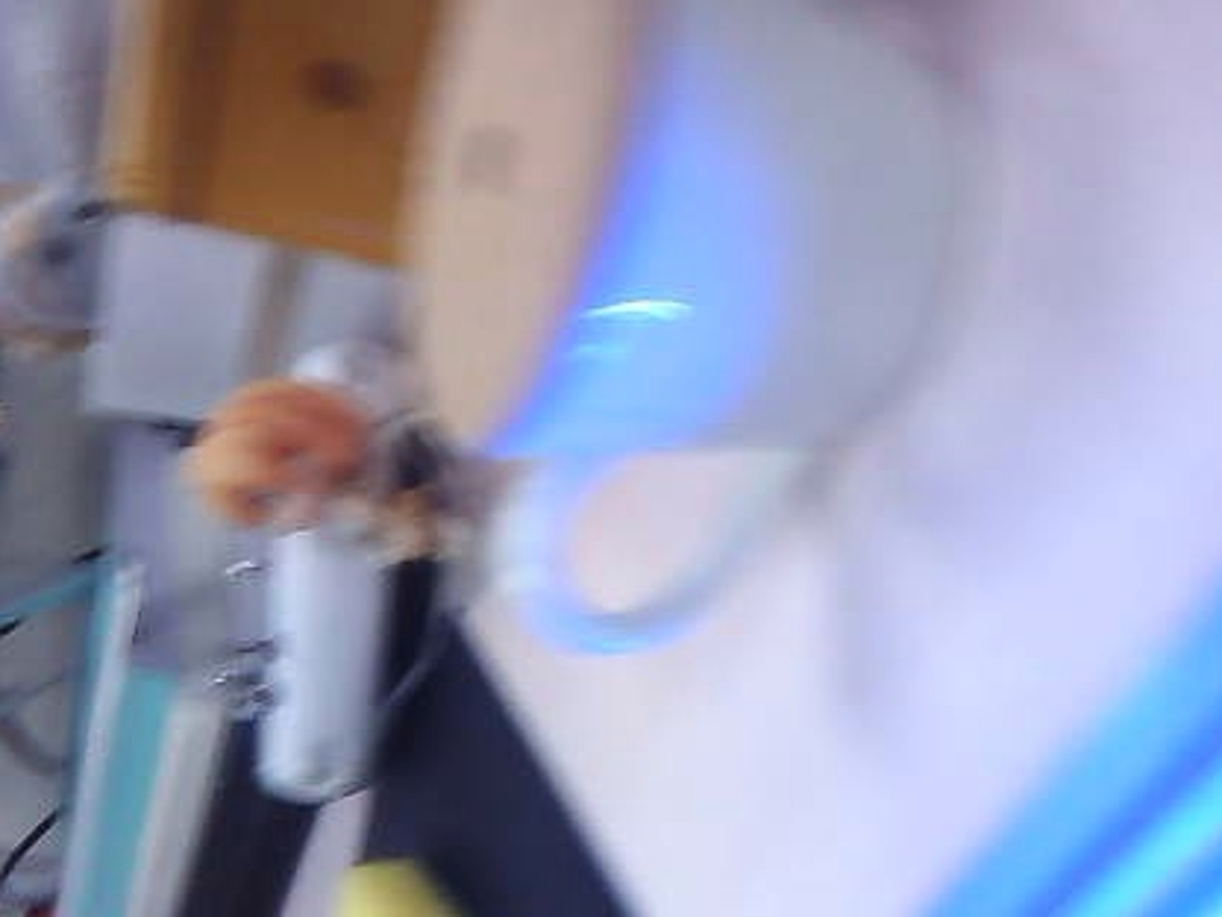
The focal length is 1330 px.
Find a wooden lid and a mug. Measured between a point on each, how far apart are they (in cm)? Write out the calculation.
Wooden lid: at (530, 98), depth ≈ 22.1 cm
Mug: at (680, 224), depth ≈ 20.7 cm
Offset across the image ≈ 3.6 cm
Depth offset = 22.1 - 20.7 = 1.4 cm
Straight-line distance = √(offset across the image² + depth offset²) = √(3.6² + 1.4²) = 3.9 cm
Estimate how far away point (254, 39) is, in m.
0.36
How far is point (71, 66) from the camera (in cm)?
49.0
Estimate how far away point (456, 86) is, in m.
0.26
